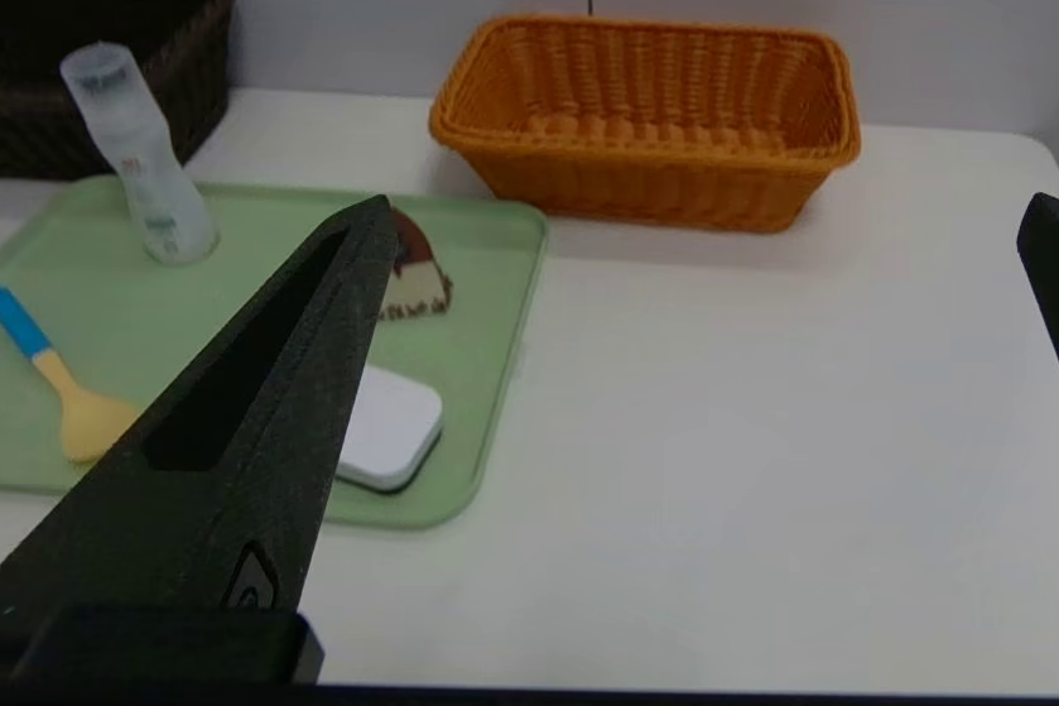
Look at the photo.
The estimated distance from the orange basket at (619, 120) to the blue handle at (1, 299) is 449 mm.
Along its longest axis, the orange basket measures 283 mm.
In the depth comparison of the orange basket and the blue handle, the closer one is the blue handle.
